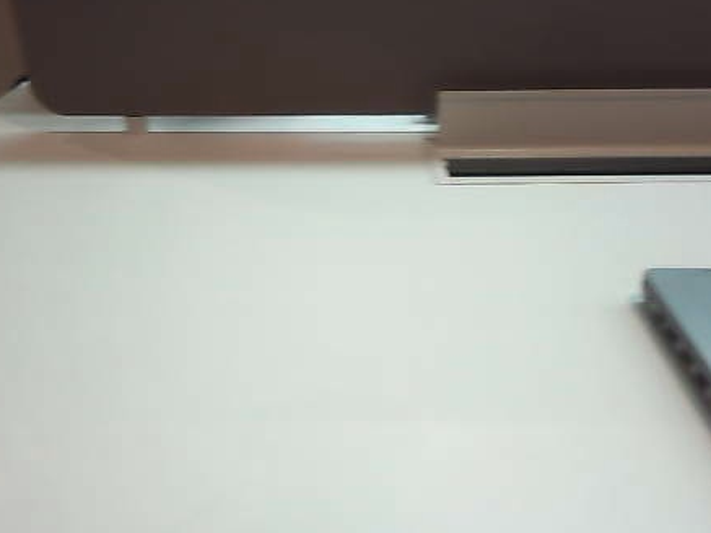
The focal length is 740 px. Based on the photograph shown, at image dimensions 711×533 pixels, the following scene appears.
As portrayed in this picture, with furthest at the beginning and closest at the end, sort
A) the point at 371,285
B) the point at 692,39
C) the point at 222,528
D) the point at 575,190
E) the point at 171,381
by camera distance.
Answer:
1. the point at 692,39
2. the point at 575,190
3. the point at 371,285
4. the point at 171,381
5. the point at 222,528

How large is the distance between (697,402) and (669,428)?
0.095 ft

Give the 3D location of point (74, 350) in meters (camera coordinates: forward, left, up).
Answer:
(0.418, 0.161, -0.048)

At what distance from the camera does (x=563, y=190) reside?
2.100 feet

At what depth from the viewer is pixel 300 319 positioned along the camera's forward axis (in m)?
0.450

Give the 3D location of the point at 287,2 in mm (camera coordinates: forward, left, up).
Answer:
(707, 65, 251)

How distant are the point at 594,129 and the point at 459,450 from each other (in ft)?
1.612

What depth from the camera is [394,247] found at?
1.775ft

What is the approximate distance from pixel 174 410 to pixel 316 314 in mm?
116

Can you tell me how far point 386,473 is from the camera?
33.2 cm

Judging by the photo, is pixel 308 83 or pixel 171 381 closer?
pixel 171 381

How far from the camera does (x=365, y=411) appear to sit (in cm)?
37.2

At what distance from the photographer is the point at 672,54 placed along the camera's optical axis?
740 millimetres

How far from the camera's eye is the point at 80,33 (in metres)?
0.719

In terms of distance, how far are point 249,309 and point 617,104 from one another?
1.510 feet

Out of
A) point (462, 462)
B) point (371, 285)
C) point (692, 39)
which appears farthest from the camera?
point (692, 39)

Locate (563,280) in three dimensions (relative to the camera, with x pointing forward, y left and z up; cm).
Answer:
(49.7, -13.8, -0.9)

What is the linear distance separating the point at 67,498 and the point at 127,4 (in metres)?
0.533

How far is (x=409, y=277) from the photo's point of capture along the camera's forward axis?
500 millimetres

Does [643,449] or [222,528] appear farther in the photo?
[643,449]

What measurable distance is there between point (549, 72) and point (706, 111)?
156 mm

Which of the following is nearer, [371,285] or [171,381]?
[171,381]

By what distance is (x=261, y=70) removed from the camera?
0.740 metres
